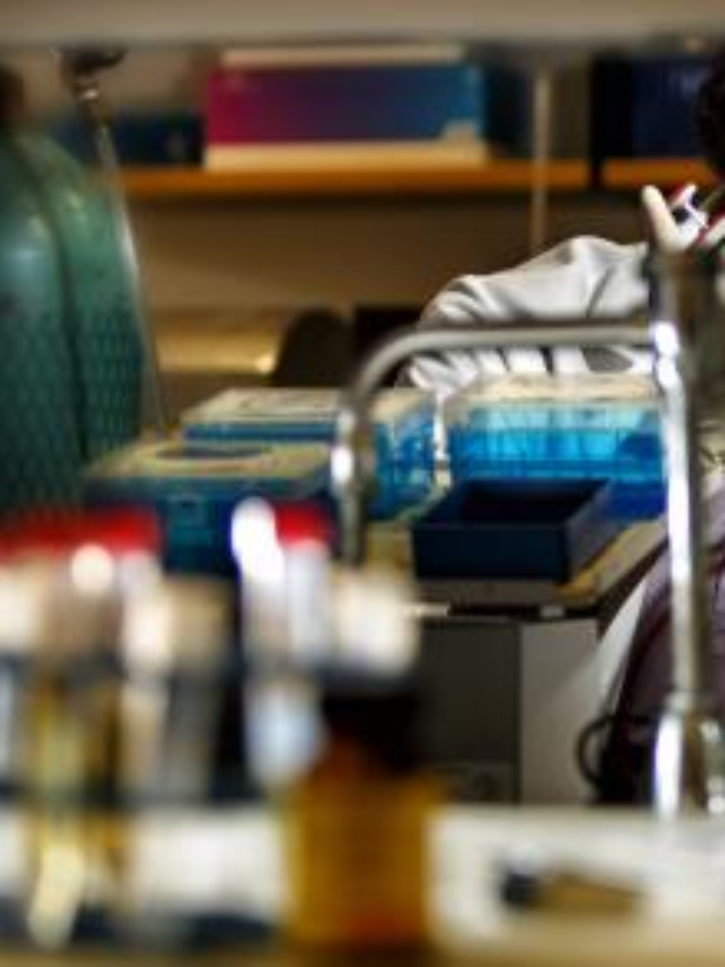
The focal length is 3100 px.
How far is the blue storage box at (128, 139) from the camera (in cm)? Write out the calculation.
Edges: (53, 138), (203, 138)
Real size ≈ 17.8 cm
Apparent size = 203 − 53 = 150 px
Depth = focal length × real size ÷ apparent size = 3100 × 17.8 ÷ 150 = 367.9 cm
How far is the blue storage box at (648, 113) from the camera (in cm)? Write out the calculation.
Edges: (589, 106), (697, 106)
Real size ≈ 12.0 cm
Apparent size = 697 − 589 = 108 px
Depth = focal length × real size ÷ apparent size = 3100 × 12.0 ÷ 108 = 344.4 cm
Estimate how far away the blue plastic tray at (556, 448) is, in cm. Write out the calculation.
Edges: (447, 448), (662, 448)
Real size ≈ 15.1 cm
Apparent size = 662 − 447 = 215 px
Depth = focal length × real size ÷ apparent size = 3100 × 15.1 ÷ 215 = 217.7 cm
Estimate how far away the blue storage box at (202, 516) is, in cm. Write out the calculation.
Edges: (85, 490), (330, 501)
Real size ≈ 15.6 cm
Apparent size = √((330 − 85)² + (501 − 490)²) = 245 px
Depth = focal length × real size ÷ apparent size = 3100 × 15.6 ÷ 245 = 197.4 cm
